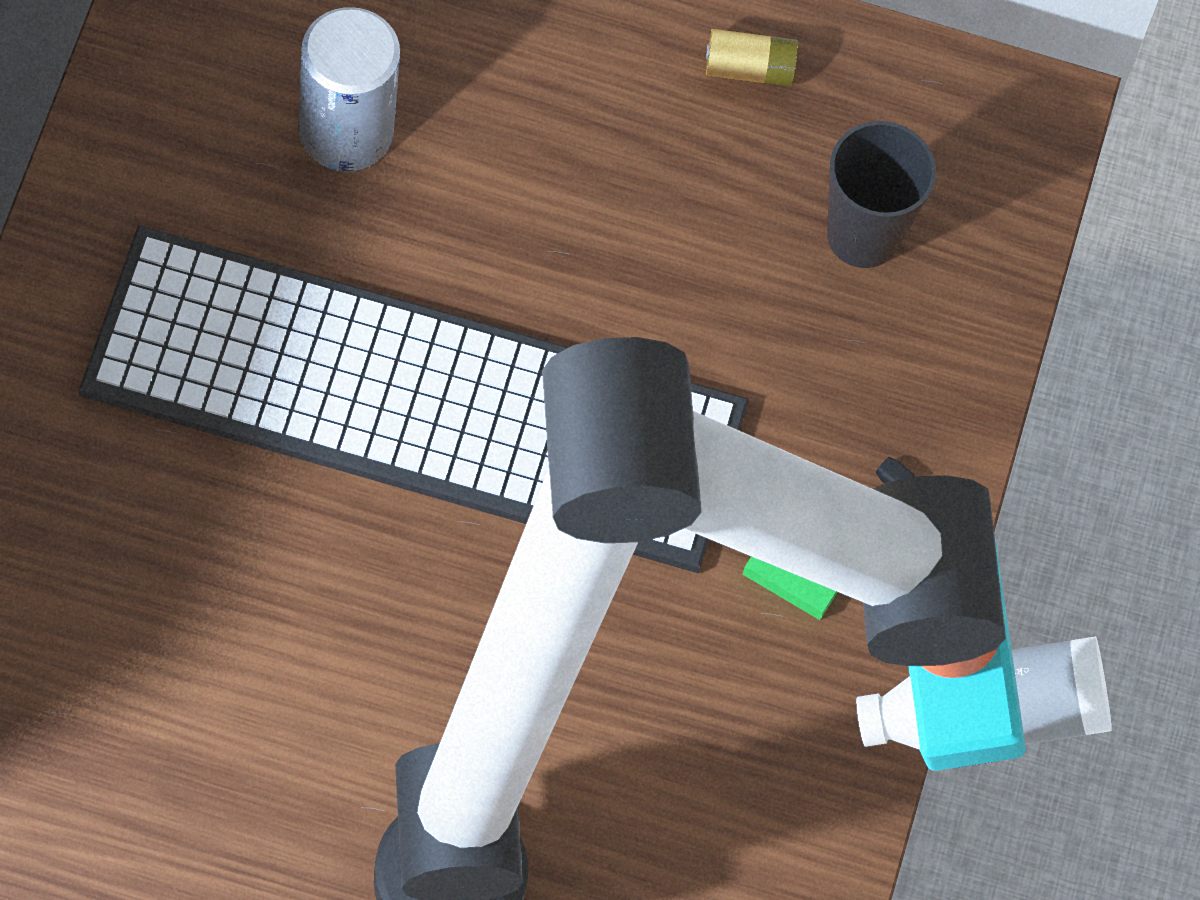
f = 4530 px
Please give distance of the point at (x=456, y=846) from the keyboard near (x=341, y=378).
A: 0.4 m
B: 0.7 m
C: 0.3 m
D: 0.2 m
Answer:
A: 0.4 m
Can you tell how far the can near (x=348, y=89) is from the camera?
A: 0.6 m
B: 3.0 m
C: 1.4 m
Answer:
B: 3.0 m
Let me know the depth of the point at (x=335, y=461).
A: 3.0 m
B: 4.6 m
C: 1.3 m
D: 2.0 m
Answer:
A: 3.0 m
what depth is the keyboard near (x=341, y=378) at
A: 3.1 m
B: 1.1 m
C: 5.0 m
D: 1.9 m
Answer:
A: 3.1 m
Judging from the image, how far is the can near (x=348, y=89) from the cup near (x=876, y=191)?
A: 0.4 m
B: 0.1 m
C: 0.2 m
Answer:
A: 0.4 m
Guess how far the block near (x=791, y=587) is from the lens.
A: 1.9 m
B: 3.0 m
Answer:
B: 3.0 m
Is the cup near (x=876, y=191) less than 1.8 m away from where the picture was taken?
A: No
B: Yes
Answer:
A: No
